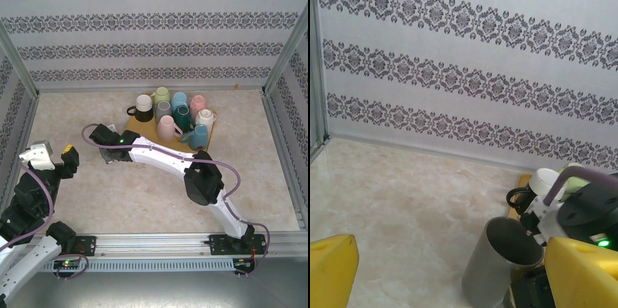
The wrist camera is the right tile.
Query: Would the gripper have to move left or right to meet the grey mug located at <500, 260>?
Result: right
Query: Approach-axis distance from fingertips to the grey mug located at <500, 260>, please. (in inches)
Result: about 5.7 in
